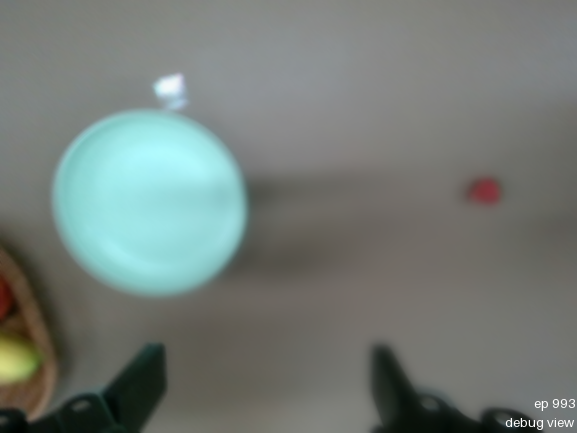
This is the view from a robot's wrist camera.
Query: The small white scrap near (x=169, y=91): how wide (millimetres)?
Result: My estimate is 32 millimeters.
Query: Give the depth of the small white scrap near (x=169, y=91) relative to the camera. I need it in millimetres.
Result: 365 millimeters.
